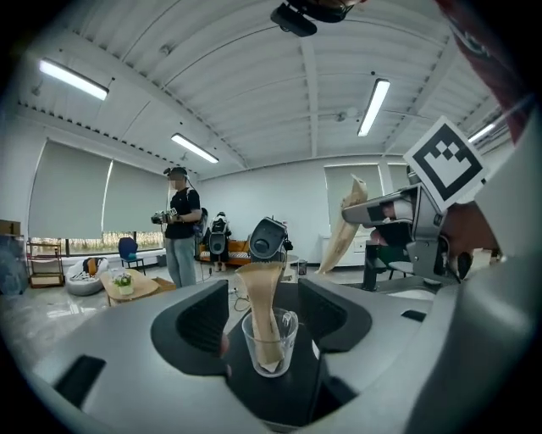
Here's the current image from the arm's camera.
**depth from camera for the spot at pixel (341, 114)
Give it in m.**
About 1.36 m.

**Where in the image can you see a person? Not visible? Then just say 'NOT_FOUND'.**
(180, 225)

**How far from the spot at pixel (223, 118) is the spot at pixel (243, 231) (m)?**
About 2.65 m.

